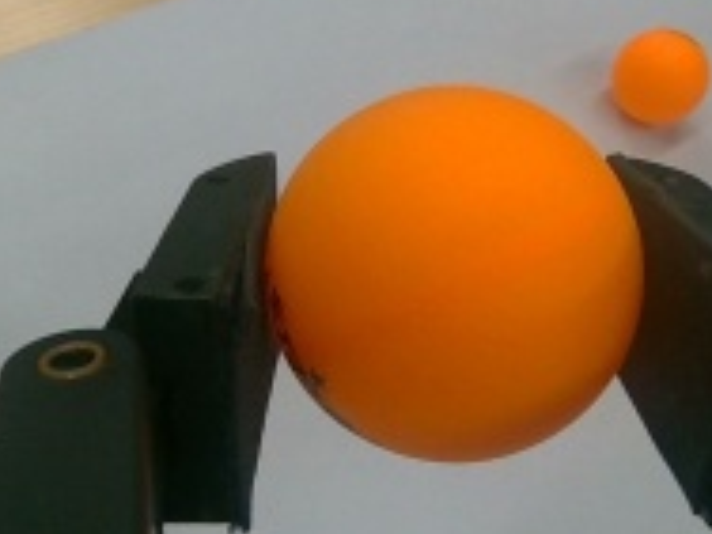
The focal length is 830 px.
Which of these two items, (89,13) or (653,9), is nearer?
(89,13)

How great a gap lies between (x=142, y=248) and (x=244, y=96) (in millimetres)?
84

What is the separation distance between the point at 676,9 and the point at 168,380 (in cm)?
40.6

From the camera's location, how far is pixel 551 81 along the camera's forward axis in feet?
1.205

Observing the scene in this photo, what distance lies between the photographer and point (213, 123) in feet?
1.066

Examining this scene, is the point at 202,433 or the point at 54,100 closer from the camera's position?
the point at 202,433

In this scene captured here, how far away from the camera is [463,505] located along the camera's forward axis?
10.09 inches

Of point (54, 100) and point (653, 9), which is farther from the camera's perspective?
point (653, 9)

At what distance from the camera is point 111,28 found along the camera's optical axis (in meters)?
0.346

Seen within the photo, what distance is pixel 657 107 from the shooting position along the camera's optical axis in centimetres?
34.1

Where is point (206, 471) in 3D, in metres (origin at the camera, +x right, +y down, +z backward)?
(-0.014, 0.019, -0.080)

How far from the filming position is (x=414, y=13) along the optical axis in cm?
37.9

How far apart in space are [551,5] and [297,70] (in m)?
0.138

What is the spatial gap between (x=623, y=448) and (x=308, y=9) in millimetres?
229

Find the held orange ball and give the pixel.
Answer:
(456, 274)

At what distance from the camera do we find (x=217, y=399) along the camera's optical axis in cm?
7.7

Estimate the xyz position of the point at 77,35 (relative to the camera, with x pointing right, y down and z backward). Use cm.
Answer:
(-11.7, -9.7, -34.0)

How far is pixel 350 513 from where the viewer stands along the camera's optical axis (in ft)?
0.819
